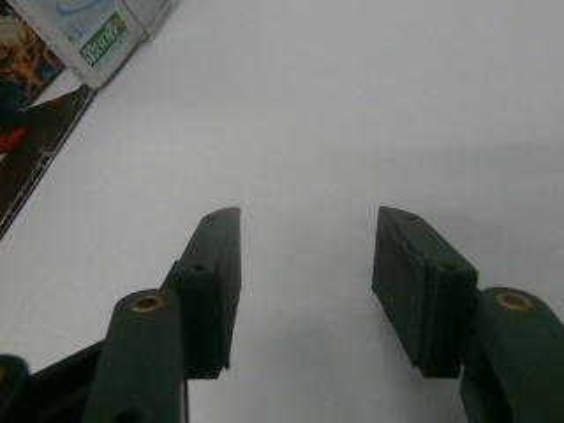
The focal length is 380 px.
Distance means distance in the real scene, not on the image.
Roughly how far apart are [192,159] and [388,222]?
0.126m

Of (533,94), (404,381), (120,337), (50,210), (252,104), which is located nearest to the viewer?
(120,337)

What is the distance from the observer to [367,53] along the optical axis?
7.13 inches

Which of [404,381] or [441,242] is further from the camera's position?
[404,381]

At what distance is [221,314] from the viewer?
74mm

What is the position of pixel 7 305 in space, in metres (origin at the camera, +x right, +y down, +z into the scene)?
(-0.138, 0.047, 0.188)

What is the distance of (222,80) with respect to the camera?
22.2cm

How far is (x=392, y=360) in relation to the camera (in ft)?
0.340

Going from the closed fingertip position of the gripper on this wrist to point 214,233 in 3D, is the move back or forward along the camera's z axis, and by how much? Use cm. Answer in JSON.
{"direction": "back", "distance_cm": 2.5}

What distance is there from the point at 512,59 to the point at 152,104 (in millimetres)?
195

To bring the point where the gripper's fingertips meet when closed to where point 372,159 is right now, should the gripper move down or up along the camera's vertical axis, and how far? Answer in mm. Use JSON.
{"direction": "up", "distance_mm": 26}

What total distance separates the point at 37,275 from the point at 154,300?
0.158m

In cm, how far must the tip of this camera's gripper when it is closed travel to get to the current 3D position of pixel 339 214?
2.9

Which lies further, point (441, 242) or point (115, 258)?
point (115, 258)

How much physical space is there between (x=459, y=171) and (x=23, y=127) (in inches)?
12.84

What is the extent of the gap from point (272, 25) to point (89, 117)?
14.5 centimetres

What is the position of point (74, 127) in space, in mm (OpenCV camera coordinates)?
(-149, -60, 271)

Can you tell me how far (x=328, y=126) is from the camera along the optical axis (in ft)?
0.538

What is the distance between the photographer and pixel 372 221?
130 millimetres

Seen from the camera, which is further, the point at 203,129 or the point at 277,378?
the point at 203,129

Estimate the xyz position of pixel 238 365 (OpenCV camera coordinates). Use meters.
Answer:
(-0.014, 0.049, 0.121)

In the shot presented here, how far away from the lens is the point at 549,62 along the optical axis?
13.6cm

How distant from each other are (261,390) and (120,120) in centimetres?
20.1

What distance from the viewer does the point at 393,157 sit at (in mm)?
141

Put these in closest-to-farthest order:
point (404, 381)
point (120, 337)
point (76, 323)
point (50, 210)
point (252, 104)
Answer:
point (120, 337) < point (404, 381) < point (76, 323) < point (252, 104) < point (50, 210)

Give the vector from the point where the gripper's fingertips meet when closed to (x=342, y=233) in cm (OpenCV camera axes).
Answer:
(1.4, 0.1, 1.9)

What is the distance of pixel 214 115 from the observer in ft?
0.672
